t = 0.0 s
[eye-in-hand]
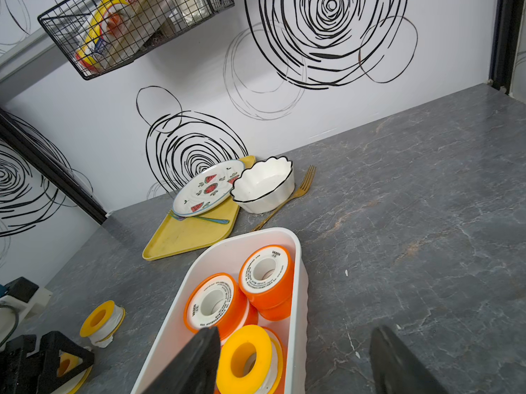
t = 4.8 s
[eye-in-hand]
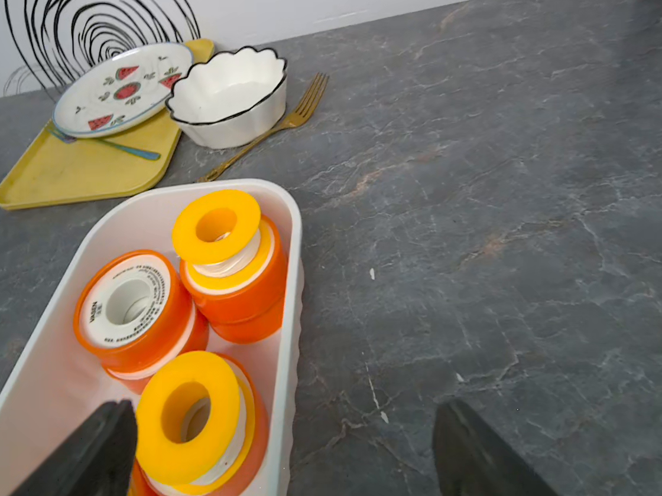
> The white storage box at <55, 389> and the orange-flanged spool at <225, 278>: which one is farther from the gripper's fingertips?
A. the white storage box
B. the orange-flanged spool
A. the white storage box
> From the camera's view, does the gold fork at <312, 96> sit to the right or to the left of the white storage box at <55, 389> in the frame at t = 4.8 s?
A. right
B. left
A. right
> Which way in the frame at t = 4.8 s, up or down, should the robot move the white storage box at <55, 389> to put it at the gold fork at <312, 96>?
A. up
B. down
A. up
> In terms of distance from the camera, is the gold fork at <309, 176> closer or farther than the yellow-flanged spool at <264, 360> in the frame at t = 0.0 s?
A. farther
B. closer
A. farther
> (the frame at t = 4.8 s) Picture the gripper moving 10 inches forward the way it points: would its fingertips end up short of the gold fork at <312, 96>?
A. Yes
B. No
A. Yes
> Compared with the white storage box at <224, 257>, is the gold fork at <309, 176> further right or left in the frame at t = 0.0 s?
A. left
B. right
B. right
